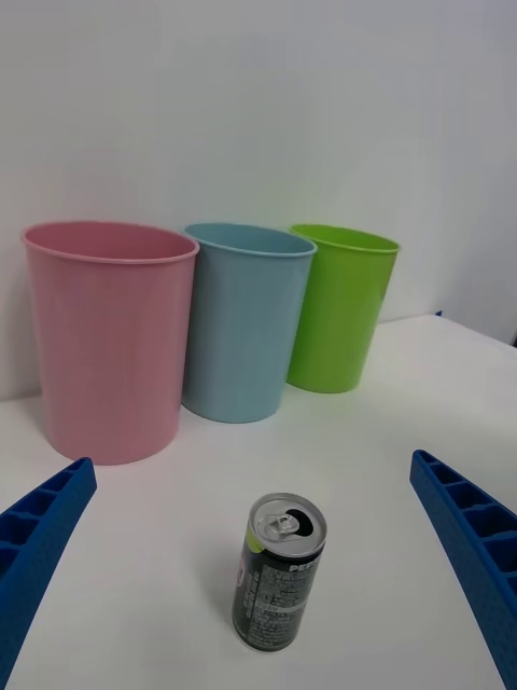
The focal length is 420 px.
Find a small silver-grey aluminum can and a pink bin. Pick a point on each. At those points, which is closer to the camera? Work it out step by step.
Small silver-grey aluminum can: at (278, 588), depth ≈ 26.9 cm
Pink bin: at (108, 335), depth ≈ 37.8 cm
Depths: 26.9 < 37.8
Closer: small silver-grey aluminum can
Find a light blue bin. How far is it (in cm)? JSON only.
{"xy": [246, 318], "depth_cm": 47.6}
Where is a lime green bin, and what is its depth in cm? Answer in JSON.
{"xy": [339, 307], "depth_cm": 58.0}
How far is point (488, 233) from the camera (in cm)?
103.9
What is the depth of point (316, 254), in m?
0.558
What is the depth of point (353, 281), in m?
0.564
